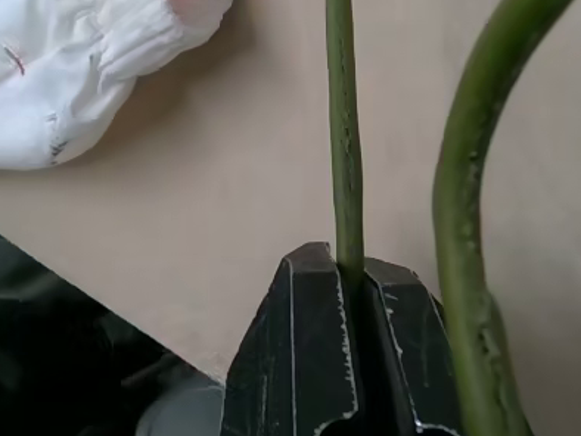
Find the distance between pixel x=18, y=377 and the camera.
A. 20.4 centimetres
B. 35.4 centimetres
B.
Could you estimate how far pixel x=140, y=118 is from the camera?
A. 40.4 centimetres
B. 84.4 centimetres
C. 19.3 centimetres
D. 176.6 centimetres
C.
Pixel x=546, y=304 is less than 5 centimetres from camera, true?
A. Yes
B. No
B.
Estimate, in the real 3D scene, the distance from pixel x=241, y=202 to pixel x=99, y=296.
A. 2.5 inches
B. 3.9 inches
A.
